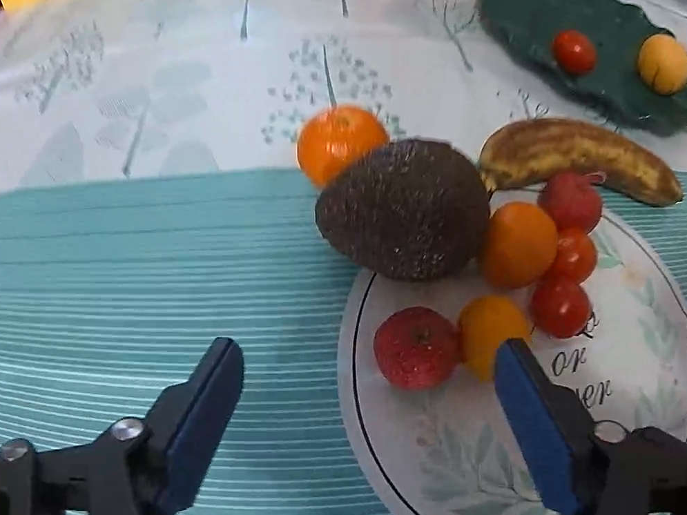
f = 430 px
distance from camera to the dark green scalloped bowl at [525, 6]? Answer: 33.6 cm
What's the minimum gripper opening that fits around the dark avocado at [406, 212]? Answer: 6.4 cm
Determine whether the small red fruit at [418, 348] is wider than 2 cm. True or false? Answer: True
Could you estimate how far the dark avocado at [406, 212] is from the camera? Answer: 15.7 cm
